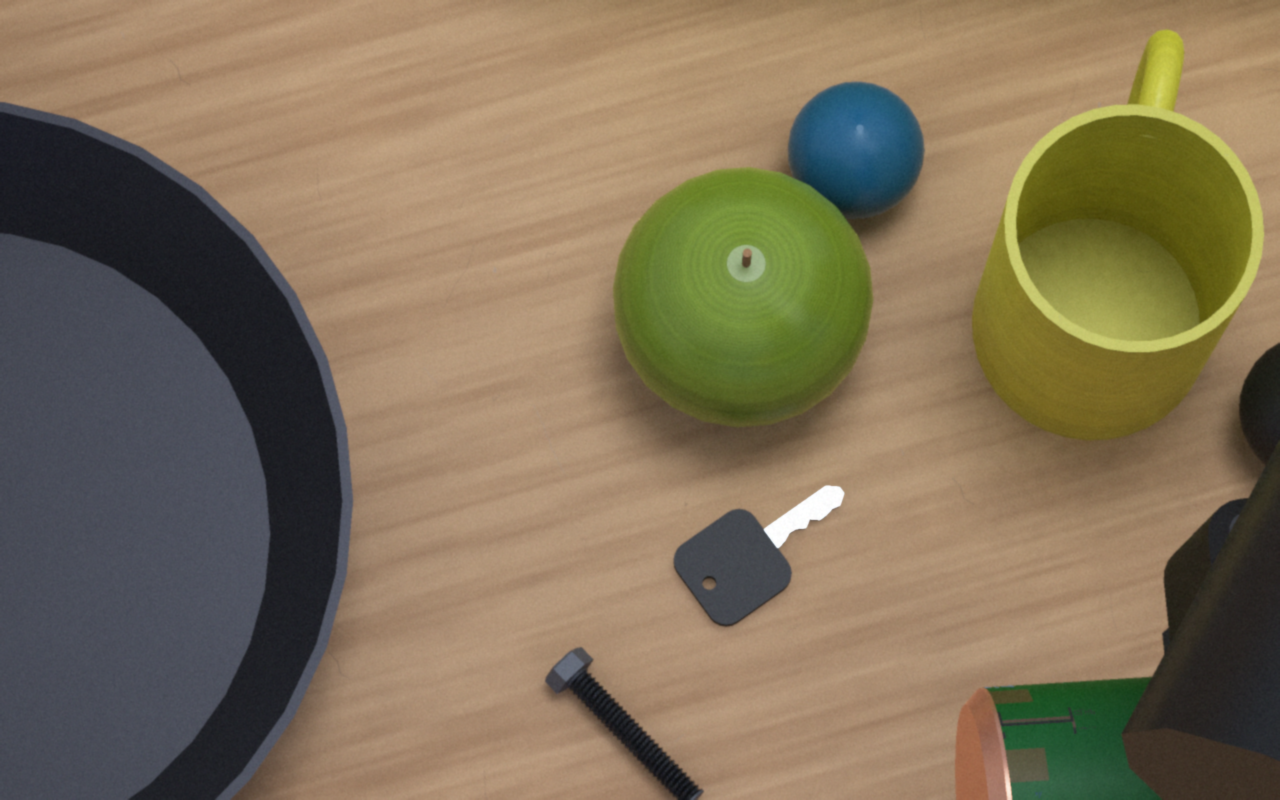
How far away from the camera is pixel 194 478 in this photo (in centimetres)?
104.9

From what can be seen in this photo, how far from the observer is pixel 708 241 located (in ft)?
3.288

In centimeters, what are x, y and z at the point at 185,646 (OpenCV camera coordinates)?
(-13.0, 7.0, 103.7)

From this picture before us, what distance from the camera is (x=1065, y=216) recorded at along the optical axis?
106.4cm

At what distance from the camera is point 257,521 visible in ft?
3.432

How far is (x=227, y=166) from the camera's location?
107.7 centimetres

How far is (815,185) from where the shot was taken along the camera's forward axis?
41.20 inches

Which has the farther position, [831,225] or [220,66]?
[220,66]

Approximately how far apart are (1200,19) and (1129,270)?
83mm

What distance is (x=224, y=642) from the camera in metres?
1.037

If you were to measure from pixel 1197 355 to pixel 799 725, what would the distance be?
0.156m

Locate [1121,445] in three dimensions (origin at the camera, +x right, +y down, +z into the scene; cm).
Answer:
(14.0, 1.3, 105.6)

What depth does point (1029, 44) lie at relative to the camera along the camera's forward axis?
108.7 centimetres

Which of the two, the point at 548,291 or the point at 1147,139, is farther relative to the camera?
the point at 548,291

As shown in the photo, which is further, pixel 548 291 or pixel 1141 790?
pixel 548 291

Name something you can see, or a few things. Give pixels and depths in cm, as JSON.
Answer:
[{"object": "bolt", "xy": [619, 722], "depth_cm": 102.7}, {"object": "mug", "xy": [1117, 262], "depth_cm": 106.6}]

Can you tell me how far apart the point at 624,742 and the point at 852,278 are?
14.6 centimetres

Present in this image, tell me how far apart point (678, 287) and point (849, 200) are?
0.233 ft
